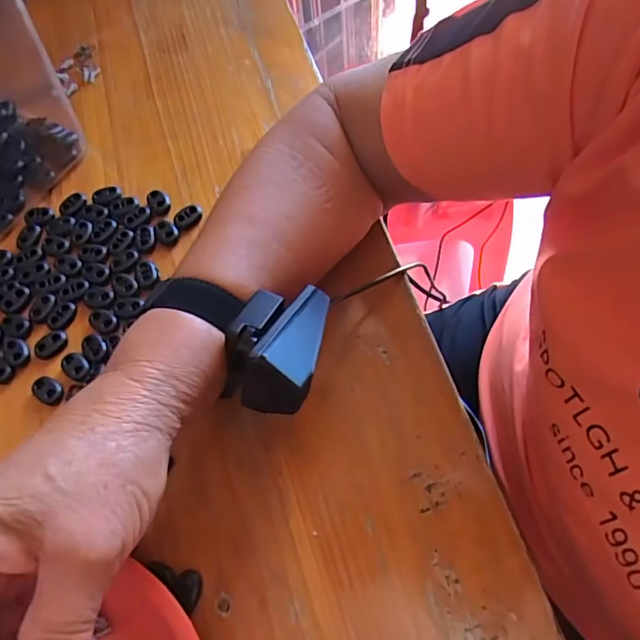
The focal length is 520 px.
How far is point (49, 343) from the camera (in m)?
0.34
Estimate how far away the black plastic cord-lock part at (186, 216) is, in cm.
37.9
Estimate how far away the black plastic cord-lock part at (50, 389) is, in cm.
33.1
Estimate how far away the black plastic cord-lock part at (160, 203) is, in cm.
38.6
